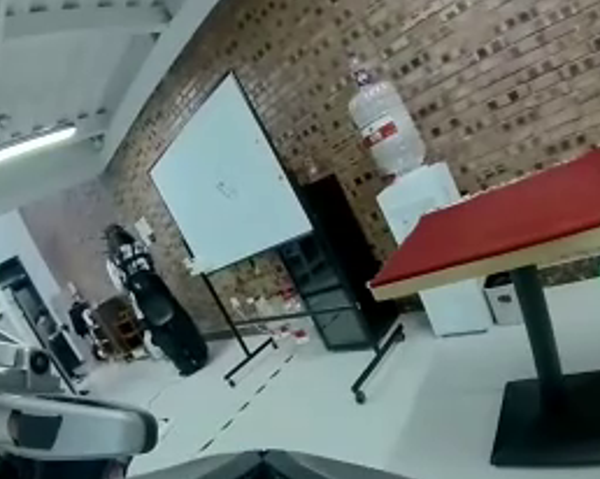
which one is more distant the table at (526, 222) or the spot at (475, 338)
The spot at (475, 338).
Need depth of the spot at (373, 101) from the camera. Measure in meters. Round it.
1.6 metres.
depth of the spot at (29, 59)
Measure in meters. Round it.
2.1 metres.
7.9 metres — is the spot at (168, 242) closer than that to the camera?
Yes.
